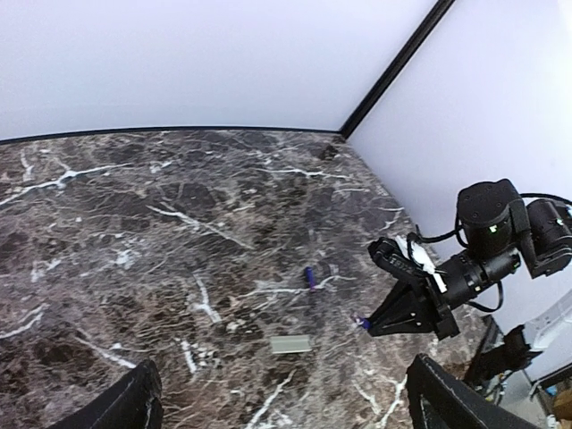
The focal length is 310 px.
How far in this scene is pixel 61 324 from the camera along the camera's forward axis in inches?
10.16

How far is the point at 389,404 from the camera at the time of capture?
385 mm

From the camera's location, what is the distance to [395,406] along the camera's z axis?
0.387 metres

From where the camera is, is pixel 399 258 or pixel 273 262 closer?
pixel 399 258

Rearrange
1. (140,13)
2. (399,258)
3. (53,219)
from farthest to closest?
(140,13), (53,219), (399,258)

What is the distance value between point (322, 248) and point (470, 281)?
0.926 ft

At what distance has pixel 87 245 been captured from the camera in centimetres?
33.0

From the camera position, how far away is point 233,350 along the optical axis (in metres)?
0.343

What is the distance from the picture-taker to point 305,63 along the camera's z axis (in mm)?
633

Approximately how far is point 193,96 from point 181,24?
6.10 inches

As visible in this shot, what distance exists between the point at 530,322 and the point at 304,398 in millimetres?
483

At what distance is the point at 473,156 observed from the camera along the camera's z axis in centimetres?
69.9

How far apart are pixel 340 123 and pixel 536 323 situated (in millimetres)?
781

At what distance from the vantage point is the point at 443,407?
0.215 feet

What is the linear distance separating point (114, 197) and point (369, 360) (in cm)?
45.1

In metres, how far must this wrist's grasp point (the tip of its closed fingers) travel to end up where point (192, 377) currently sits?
0.260

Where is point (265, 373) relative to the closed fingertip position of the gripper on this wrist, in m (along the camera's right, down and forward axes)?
(-0.018, 0.138, 0.250)

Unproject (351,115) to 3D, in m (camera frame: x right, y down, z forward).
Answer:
(0.233, -0.319, 0.926)

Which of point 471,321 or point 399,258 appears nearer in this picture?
point 399,258

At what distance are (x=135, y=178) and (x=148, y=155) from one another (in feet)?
0.192

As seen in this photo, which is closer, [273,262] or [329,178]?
[273,262]

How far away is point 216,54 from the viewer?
49.5 centimetres

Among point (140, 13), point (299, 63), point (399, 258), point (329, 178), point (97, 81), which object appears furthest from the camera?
point (329, 178)

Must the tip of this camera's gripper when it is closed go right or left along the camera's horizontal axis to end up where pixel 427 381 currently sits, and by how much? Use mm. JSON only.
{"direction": "right", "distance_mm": 43}

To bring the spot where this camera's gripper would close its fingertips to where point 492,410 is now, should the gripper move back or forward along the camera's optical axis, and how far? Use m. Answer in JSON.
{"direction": "back", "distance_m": 0.041}

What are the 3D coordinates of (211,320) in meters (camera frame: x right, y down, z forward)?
(-0.082, 0.128, 0.356)

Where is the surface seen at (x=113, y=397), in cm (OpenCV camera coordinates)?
(-4.4, 4.9, 6.5)
